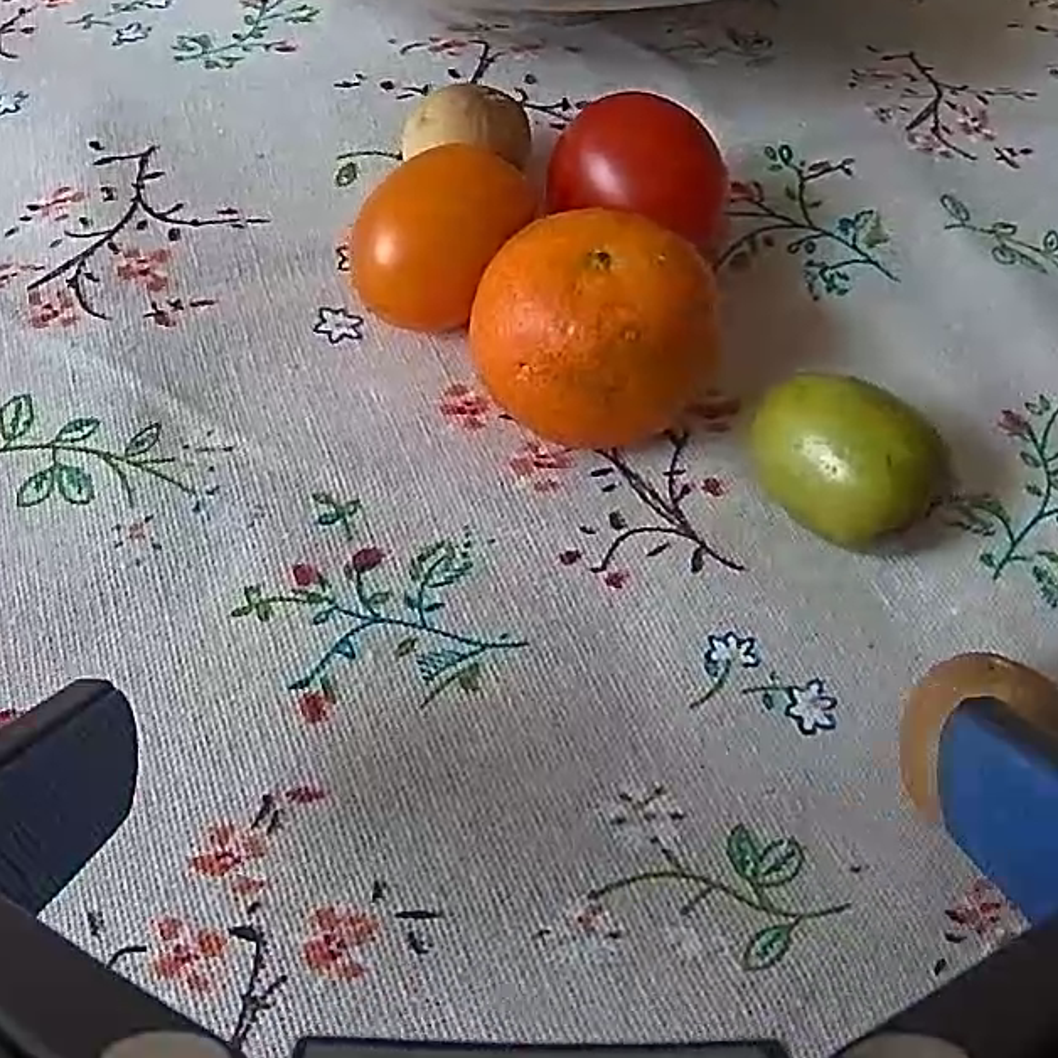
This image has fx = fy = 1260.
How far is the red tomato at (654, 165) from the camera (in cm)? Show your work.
Real size ≈ 3.3 cm
Edges: (557, 140), (728, 185)
Size in the image = √((728 − 557)² + (185 − 140)²) = 177 px
Depth = focal length × real size ÷ size in the image = 1260 × 3.3 ÷ 177 = 23.5 cm
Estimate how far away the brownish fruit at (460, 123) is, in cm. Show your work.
Real size ≈ 2.5 cm
Edges: (406, 118), (532, 130)
Size in the image = √((532 − 406)² + (130 − 118)²) = 127 px
Depth = focal length × real size ÷ size in the image = 1260 × 2.5 ÷ 127 = 24.8 cm
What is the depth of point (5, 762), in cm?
10.7
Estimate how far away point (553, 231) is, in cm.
20.1
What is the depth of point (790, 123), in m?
0.276
